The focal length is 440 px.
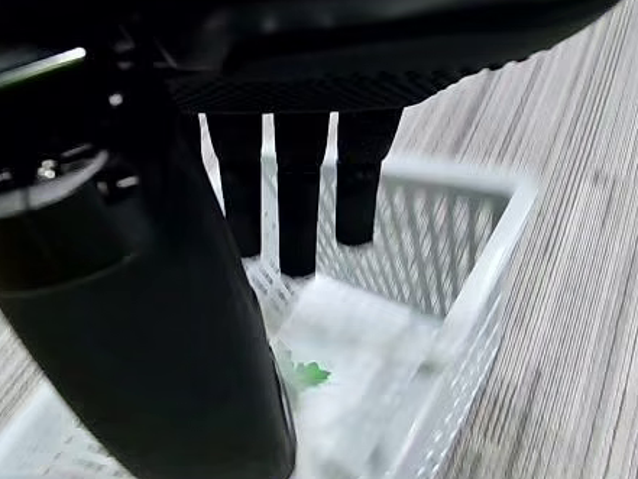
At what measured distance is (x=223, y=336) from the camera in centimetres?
7.3

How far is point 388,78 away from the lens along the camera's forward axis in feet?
0.22

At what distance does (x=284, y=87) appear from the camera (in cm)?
6.8

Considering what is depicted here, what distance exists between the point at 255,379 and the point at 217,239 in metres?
0.03

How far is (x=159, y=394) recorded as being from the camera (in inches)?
2.71

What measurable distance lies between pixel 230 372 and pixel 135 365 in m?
0.02

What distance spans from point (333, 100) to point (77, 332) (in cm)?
5.5

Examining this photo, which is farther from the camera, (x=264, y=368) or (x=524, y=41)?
(x=264, y=368)

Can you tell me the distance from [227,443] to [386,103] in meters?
0.07

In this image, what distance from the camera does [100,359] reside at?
0.201ft

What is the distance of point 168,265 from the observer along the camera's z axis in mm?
61

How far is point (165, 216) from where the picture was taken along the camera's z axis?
0.193 ft

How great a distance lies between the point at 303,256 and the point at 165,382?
0.10m

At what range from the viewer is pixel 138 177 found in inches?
2.18

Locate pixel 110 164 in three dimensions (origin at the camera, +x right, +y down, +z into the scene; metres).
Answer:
(-0.027, -0.010, 0.053)

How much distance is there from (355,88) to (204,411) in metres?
0.06

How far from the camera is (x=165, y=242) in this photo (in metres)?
0.06

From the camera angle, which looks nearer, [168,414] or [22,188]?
[22,188]

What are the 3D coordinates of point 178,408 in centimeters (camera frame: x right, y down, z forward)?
(-2.4, 2.9, 7.2)

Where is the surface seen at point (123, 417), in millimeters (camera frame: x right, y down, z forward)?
(-33, 31, 71)
